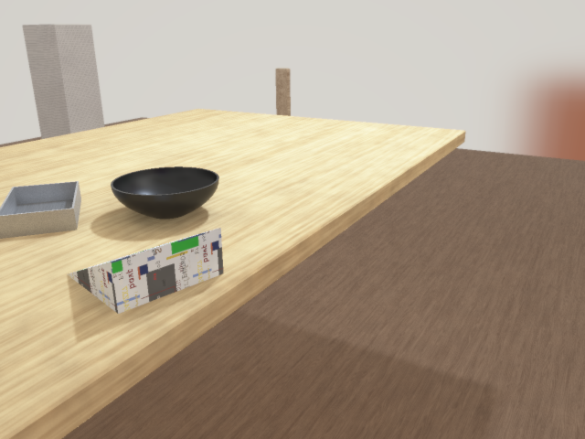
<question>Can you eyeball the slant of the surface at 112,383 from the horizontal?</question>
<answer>roughly 90 degrees</answer>
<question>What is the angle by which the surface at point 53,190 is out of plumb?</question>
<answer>roughly 0 degrees</answer>
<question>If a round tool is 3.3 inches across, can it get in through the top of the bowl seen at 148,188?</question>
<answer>yep</answer>
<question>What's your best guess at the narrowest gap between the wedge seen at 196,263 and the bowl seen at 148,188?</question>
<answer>roughly 2.2 inches</answer>
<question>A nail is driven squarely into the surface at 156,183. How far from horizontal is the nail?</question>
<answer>roughly 38 degrees</answer>
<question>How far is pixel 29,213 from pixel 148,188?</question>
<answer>roughly 6.5 inches</answer>
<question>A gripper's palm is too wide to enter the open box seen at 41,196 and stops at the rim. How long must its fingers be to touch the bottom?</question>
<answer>roughly 1.0 inches</answer>
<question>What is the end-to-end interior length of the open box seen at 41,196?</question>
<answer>roughly 5.1 inches</answer>
